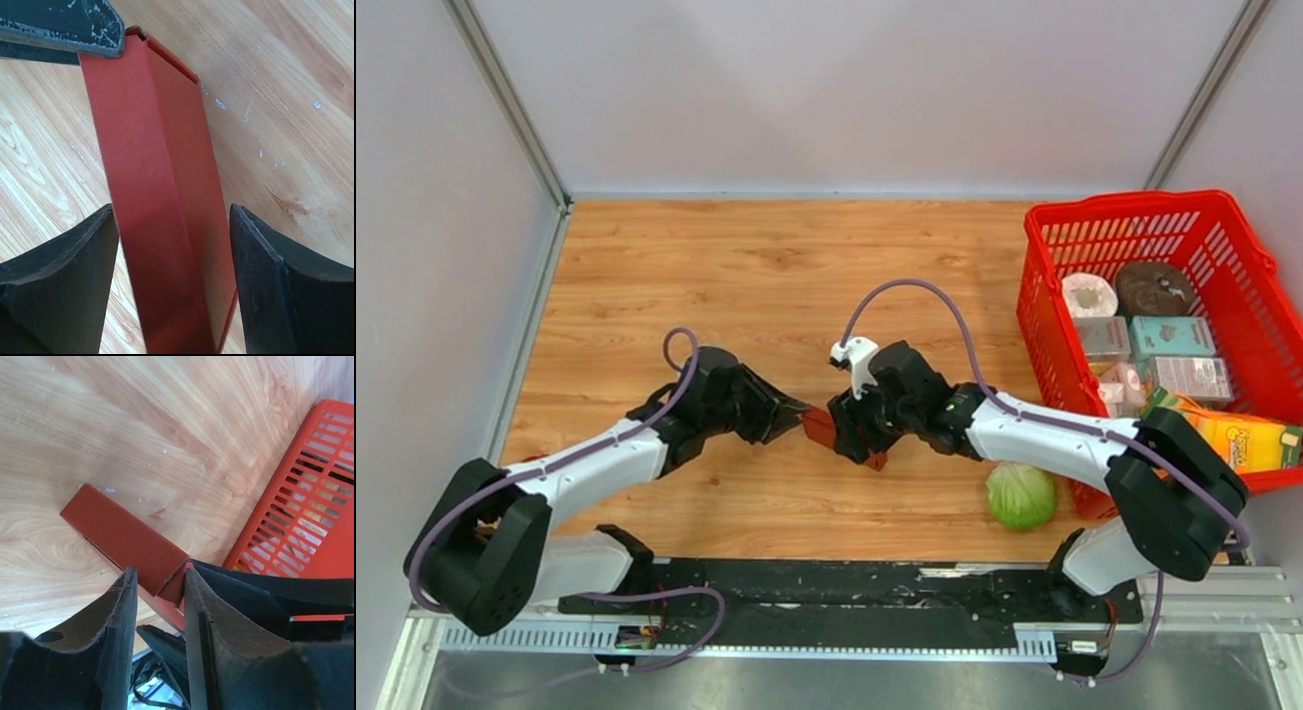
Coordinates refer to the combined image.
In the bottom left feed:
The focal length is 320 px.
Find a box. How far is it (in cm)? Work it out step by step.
Pixel: (124, 533)
Endpoints: (120, 569), (157, 532)
Apparent size = √((157 - 120)² + (569 - 532)²) = 52 px
Physical size ≈ 2.6 cm
Distance = focal length × physical size / apparent size = 320 × 2.6 / 52 = 16.0 cm
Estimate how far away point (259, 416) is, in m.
0.33
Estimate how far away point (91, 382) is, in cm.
15.3
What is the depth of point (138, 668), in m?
0.47
